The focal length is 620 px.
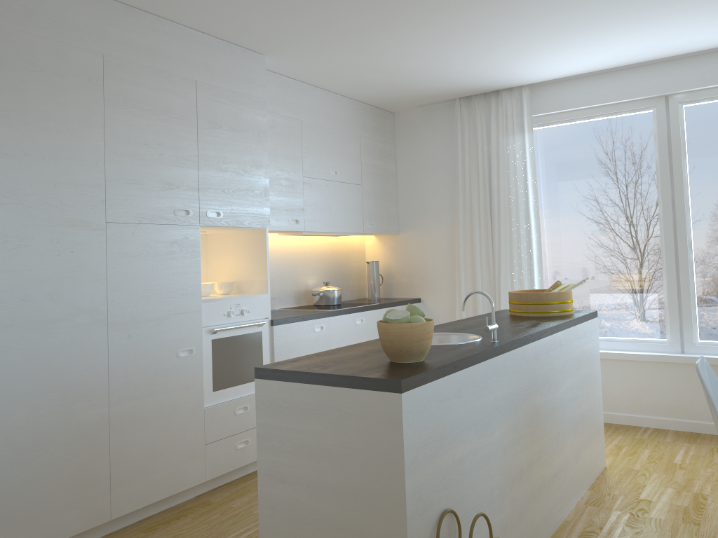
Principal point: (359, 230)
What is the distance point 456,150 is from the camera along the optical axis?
17.9 ft

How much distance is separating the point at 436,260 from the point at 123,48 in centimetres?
330

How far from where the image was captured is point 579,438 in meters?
3.36

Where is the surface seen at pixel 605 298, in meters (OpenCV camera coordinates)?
(1.94, 0.54, 4.88)

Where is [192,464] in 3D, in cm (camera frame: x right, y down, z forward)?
(-92, 130, 343)

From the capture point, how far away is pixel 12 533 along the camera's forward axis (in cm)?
263

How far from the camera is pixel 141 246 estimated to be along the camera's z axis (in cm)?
324

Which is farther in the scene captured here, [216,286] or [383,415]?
[216,286]

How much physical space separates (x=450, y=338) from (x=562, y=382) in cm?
70

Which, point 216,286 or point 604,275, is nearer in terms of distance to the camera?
point 216,286

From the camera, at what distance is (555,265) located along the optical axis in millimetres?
5105

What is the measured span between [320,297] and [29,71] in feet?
9.47

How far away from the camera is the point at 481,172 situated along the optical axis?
5.32 metres

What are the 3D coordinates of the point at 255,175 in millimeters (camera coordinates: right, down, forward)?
(-665, -350, 3989)

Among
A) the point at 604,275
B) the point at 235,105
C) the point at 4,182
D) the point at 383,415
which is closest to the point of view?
the point at 383,415

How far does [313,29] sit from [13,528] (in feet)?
9.65

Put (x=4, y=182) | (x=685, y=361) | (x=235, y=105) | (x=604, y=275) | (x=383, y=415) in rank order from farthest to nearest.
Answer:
1. (x=604, y=275)
2. (x=685, y=361)
3. (x=235, y=105)
4. (x=4, y=182)
5. (x=383, y=415)

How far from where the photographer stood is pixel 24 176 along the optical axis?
9.05 feet

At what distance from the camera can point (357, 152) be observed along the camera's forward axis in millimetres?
5337

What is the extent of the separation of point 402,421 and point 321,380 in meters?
0.32

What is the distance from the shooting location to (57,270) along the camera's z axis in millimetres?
2863

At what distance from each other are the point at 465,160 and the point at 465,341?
2800mm
